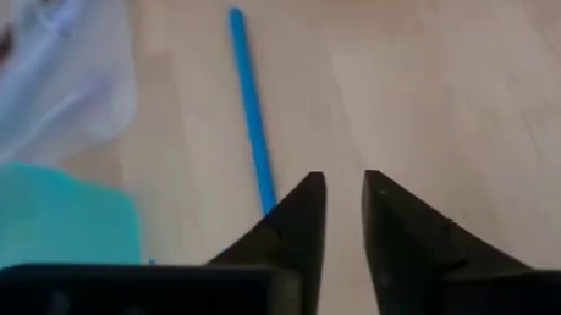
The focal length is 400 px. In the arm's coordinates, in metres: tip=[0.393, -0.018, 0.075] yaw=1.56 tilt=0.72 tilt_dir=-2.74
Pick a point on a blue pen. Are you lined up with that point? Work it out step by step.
Blue pen: pixel (249, 110)
Where the gripper would land if it went straight down: (385, 207)
Error right in the picture ≈ -0.067 m
Error up in the picture ≈ 0.051 m
Picture right, in the arm's axes = (cos(yaw), sin(yaw)) = (cos(1.56), sin(1.56)) = (0.011, 1.000)
Picture up, in the arm's axes = (-sin(yaw), cos(yaw)) = (-1.000, 0.011)
Move = error right × picture right + error up × picture up = -0.067 × (0.011, 1.000) + 0.051 × (-1.000, 0.011) = (-0.052, -0.066) m
Target = tip + move = (0.393, -0.018) + (-0.052, -0.066) = (0.341, -0.084) m
Length of the move = √((-0.052)² + (-0.066)²) = 0.084 m
Lined up (within 0.02 m)? 0.084 ≥ 0.02, so no
